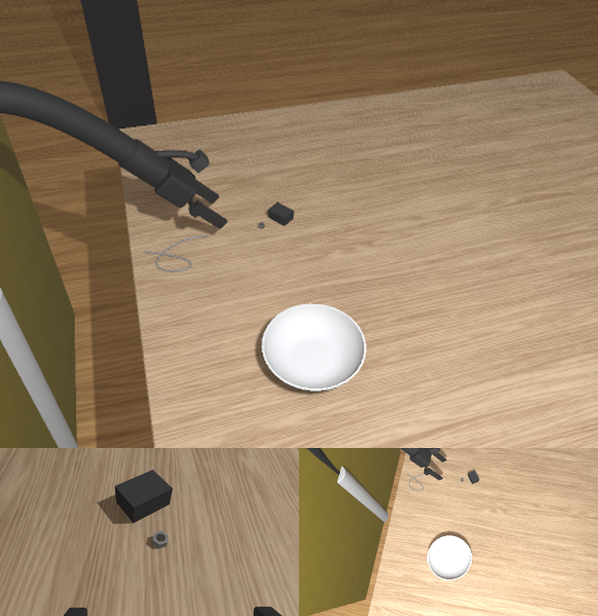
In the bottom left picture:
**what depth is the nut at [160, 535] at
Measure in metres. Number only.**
0.191

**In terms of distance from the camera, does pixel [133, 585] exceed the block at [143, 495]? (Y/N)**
N

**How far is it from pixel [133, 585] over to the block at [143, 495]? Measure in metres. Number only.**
0.080

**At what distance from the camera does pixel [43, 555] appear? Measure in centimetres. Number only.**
17.6

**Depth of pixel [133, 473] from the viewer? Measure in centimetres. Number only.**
24.1

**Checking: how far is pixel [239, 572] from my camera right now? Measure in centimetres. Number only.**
17.8

